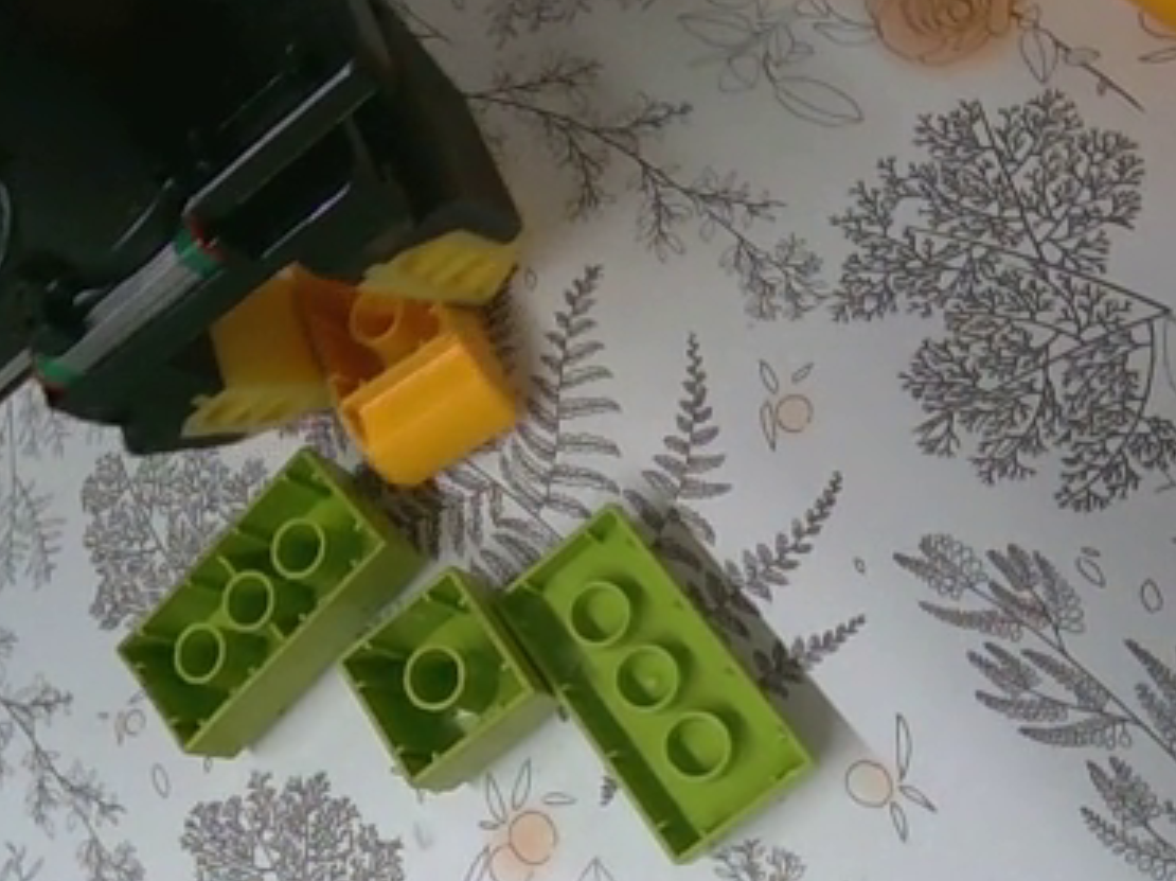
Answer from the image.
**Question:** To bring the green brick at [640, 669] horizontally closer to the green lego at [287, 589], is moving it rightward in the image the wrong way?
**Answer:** Yes

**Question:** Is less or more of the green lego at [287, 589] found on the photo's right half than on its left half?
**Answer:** Less

